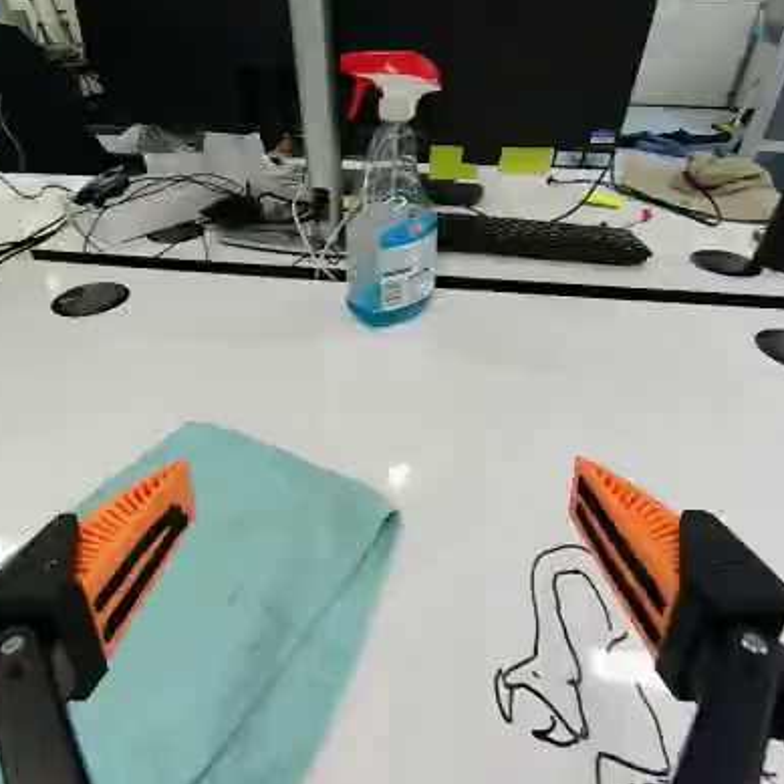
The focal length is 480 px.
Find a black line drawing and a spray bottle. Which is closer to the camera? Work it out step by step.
Black line drawing: at (547, 676), depth ≈ 26.0 cm
Spray bottle: at (394, 222), depth ≈ 49.5 cm
Depths: 26.0 < 49.5
Answer: black line drawing
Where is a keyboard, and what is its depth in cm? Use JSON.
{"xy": [462, 232], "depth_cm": 70.7}
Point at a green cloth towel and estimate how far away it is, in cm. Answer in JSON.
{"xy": [206, 716], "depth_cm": 23.5}
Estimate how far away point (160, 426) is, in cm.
41.7
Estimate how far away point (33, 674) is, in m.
0.098
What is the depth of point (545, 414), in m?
0.434
